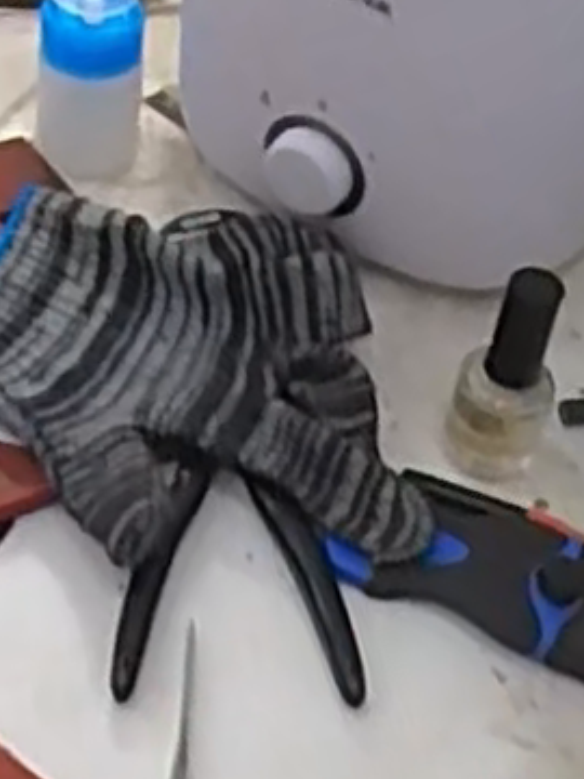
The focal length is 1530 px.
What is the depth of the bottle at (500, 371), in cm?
50.7
